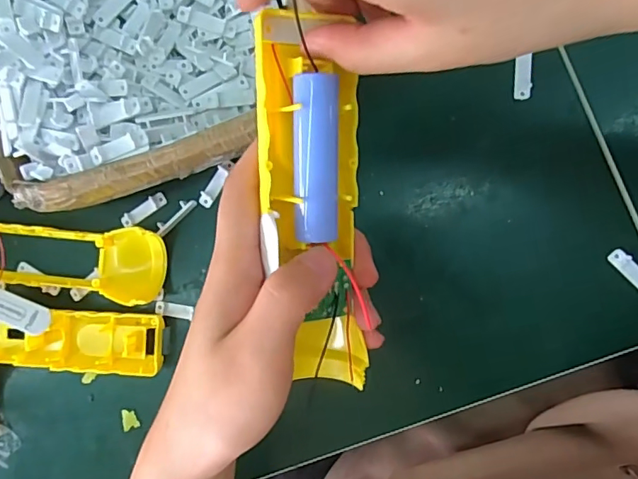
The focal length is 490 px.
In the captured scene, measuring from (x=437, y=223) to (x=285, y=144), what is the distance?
0.553ft

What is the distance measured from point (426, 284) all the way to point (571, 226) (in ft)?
0.331

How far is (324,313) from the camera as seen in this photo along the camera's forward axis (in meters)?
0.213

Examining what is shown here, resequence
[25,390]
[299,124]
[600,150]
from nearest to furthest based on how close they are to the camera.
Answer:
[299,124]
[600,150]
[25,390]

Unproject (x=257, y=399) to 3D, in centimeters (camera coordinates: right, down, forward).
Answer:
(-2.3, 6.0, 18.4)

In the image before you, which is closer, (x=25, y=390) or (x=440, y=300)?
(x=440, y=300)

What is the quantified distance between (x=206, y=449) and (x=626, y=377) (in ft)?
1.093

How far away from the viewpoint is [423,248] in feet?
1.099

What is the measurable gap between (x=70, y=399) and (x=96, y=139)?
202mm

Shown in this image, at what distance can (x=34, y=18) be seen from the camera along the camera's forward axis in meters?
0.283

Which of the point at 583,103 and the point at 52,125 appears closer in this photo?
the point at 52,125

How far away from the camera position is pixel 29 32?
0.283 metres

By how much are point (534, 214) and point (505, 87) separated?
87 millimetres

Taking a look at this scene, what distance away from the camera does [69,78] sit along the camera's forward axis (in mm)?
295

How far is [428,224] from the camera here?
334 mm

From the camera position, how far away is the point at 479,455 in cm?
32.9

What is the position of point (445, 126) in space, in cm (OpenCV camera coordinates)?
(8.5, -7.6, 32.9)

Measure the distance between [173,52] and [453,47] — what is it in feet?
0.691

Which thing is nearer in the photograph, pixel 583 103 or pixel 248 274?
pixel 248 274

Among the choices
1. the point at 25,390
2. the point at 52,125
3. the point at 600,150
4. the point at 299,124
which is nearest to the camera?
the point at 299,124

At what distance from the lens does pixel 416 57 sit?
0.546 feet

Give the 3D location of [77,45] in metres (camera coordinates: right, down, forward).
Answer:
(-0.146, -0.117, 0.293)

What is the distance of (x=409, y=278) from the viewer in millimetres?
336
